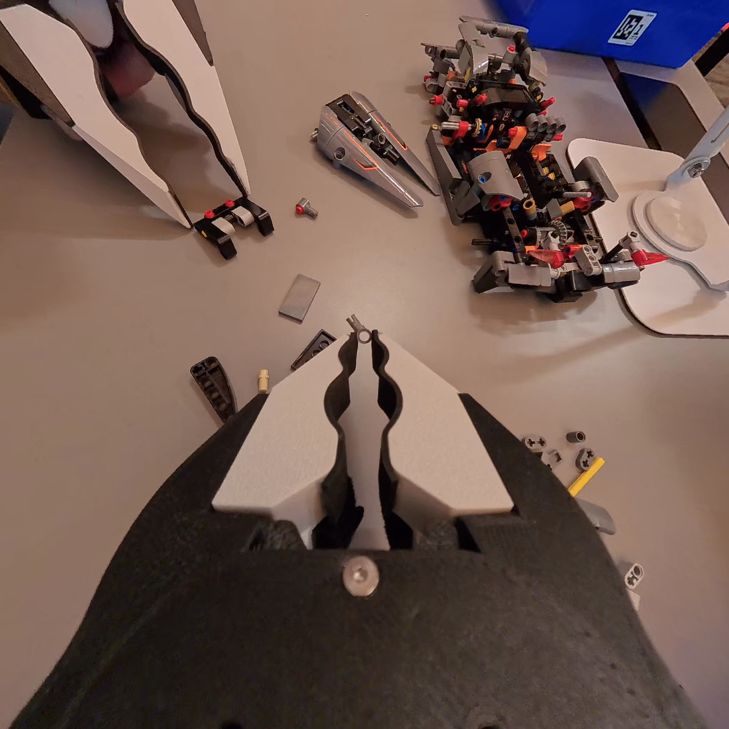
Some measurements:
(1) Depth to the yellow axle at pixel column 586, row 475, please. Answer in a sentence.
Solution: The photo places the yellow axle at pixel column 586, row 475 at a depth of 0.192 metres.
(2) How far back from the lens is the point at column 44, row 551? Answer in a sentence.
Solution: The distance from the camera to the point at column 44, row 551 is 0.137 metres.
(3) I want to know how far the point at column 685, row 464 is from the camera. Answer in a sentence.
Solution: Measured from the camera, the point at column 685, row 464 is 0.213 metres away.
